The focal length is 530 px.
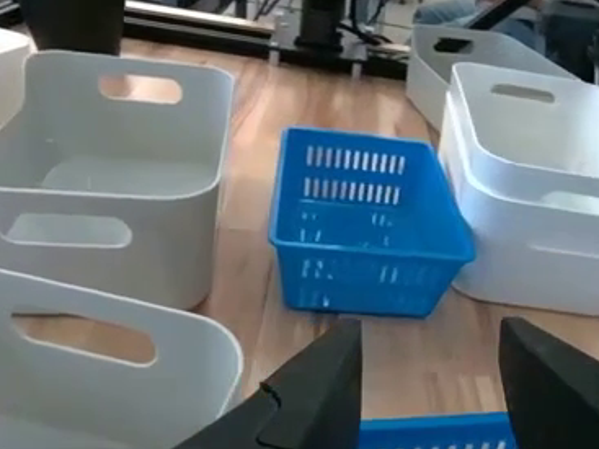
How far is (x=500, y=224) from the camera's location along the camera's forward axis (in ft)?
0.971

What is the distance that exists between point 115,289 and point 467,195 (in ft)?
0.674

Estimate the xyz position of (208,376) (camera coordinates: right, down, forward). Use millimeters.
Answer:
(-33, 57, 203)

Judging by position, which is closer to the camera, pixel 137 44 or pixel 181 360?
pixel 181 360

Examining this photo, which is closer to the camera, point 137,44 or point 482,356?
point 482,356

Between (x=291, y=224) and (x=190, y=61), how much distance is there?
1.256ft

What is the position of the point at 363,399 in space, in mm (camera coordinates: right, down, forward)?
(33, 89, 264)

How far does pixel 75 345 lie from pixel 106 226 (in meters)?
0.065

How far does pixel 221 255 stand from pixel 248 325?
2.72 inches

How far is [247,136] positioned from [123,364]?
0.331 m

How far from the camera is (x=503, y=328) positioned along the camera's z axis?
0.098m

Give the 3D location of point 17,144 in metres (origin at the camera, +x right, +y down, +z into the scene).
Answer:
(-0.176, -0.050, 0.370)

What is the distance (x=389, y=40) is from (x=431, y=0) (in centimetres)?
7.5

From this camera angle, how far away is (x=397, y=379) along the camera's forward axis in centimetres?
27.7

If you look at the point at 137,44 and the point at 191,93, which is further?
the point at 137,44

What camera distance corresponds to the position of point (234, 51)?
72.9 cm

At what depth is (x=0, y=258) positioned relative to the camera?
0.288 m

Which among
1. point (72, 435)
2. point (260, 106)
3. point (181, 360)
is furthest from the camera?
point (260, 106)

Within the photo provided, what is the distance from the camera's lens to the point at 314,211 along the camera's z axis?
41.2 centimetres

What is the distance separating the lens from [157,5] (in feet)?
2.743

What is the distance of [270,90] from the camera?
2.066ft

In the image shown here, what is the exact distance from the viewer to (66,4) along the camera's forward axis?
58.6cm

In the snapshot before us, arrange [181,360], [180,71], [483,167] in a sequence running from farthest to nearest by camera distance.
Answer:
[180,71]
[483,167]
[181,360]
